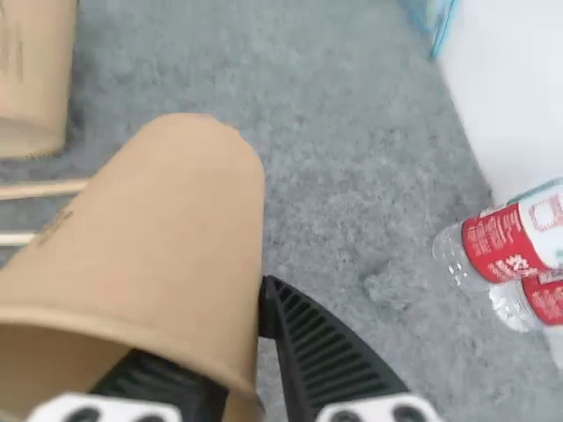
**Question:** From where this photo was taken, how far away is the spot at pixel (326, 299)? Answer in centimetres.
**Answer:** 27.6 cm

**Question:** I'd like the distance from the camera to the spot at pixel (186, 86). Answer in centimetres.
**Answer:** 27.8 cm

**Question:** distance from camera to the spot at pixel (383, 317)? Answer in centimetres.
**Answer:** 29.4 cm

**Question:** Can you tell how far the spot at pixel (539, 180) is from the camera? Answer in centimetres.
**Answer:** 39.4 cm

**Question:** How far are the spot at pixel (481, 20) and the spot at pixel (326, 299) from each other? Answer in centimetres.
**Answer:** 35.8 cm

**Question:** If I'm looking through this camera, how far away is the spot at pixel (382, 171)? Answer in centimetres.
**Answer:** 35.2 cm

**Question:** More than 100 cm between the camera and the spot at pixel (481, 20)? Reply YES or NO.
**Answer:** NO

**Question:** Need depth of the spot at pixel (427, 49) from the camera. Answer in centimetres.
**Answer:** 47.2 cm

